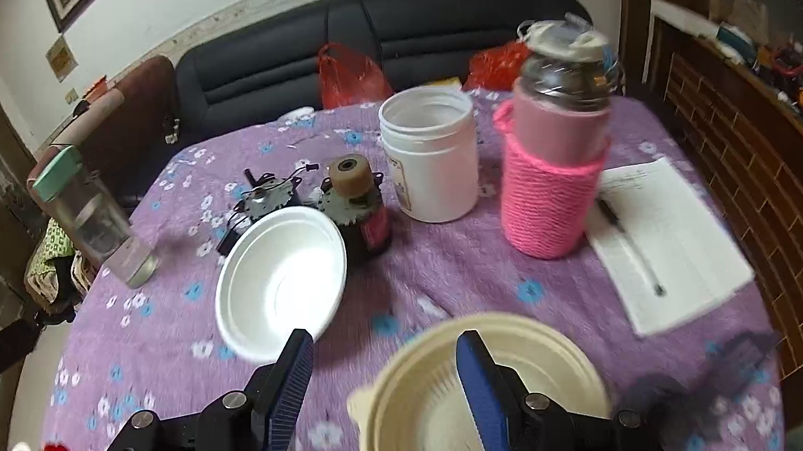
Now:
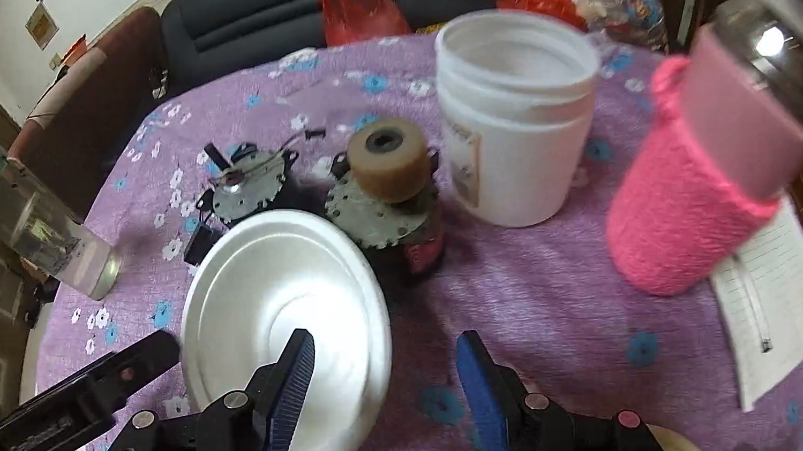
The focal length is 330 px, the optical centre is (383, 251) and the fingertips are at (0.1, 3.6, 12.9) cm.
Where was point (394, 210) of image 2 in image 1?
[354, 205]
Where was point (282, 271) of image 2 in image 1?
[287, 246]
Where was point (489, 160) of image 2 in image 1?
[410, 177]
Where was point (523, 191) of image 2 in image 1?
[435, 196]
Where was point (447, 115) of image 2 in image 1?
[386, 153]
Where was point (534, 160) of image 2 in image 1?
[435, 174]
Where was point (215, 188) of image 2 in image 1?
[246, 200]
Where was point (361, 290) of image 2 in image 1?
[336, 248]
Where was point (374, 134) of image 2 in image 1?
[343, 162]
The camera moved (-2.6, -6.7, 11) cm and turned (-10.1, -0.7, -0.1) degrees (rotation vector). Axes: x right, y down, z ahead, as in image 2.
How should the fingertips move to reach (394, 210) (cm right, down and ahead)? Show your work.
Match in image 1: (354, 205)
Lens distortion: small
Corrected for the turn = (354, 205) rotated by (10.1, 0.7, 0.1) degrees = (357, 144)
Shift in y = 144 - 210 = -66 px
Pixels from centre = 144 - 251 = -107 px
Depth = (focal length * move down - pixels from centre * move ahead) / shift = (330 * (-6.7) - (-107) * 11) / (-66) = (-2211 - (-1177)) / (-66) = -1034 / (-66) = 15.7 cm
Right of the camera = (x - centre x) * depth / focal length = (394 - 383) * 15.7 / 330 = 0.5 cm
Down from the camera = (y - centre y) * depth / focal length = (210 - 251) * 15.7 / 330 = -2.0 cm
From the fingertips = (right, down, depth) - fingertips = (0.5, -2.0, 15.7) - (0.1, 3.6, 12.9) = (0.4, -5.6, 2.8) cm
Between the fingers? no
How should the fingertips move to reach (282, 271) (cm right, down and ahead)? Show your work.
Match in image 1: (287, 246)
Lens distortion: small
Corrected for the turn = (287, 246) rotated by (10.1, 0.7, 0.1) degrees = (290, 187)
Shift in y = 187 - 271 = -84 px
Pixels from centre = 187 - 251 = -64 px
Depth = (focal length * move down - pixels from centre * move ahead) / shift = (330 * (-6.7) - (-64) * 11) / (-84) = (-2211 - (-704)) / (-84) = -1507 / (-84) = 17.9 cm
Right of the camera ≈ -5.7 cm
Down from the camera ≈ 1.2 cm
From the fingertips = (right, down, depth) - fingertips = (-5.7, 1.2, 17.9) - (0.1, 3.6, 12.9) = (-5.8, -2.4, 5.0) cm
Between the fingers? no
